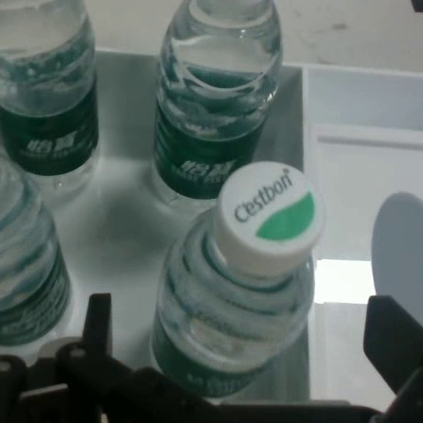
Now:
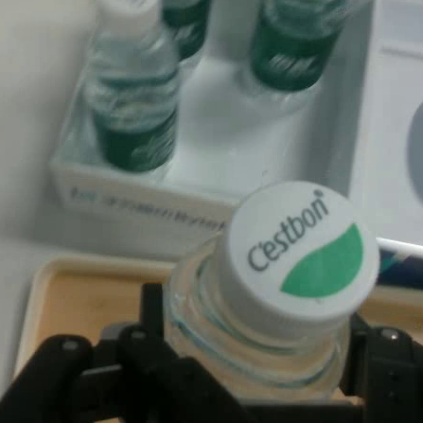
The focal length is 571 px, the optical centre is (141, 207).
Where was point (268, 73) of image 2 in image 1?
[181, 179]
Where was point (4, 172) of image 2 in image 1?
out of view
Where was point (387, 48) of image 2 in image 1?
[324, 137]
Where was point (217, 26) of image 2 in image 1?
[111, 117]
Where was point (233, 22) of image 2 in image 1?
[130, 111]
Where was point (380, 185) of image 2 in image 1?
[353, 333]
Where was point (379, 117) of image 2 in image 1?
[334, 233]
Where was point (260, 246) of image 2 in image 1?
moved
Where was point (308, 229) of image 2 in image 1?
moved
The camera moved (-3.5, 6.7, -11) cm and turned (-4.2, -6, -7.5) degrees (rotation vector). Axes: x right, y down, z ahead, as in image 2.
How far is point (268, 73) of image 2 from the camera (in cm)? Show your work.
Match in image 1: (181, 179)
Lens distortion: small
Corrected for the turn = (181, 179) rotated by (4.2, 6, 7.5) degrees = (248, 146)
Parallax in y = 146 - 73 = 73 px
Pixels from centre = 146 - 207 = -61 px
Depth = (focal length * move down - pixels from centre * move ahead) / parallax = (571 * 6.7 - (-61) * (-11)) / 73 = (3825.7 - 671) / 73 = 3154.7 / 73 = 43.2 cm
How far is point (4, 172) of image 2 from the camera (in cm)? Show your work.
Match in image 1: out of view, so can't triangulate
Estimated depth: about 46.3 cm
